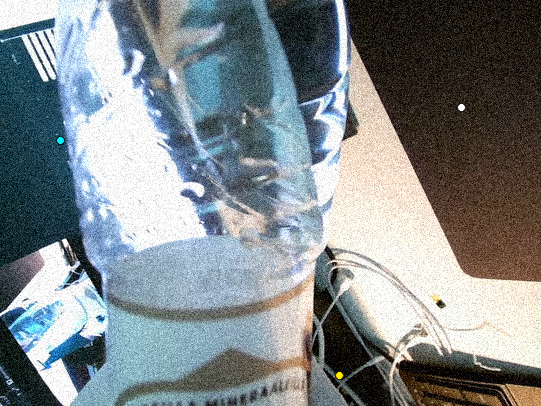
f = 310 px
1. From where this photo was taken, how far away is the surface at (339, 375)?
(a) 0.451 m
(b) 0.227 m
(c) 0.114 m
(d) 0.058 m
(a) 0.451 m
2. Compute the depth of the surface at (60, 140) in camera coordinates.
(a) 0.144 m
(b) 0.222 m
(b) 0.222 m
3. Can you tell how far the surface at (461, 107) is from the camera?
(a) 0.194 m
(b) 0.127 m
(a) 0.194 m
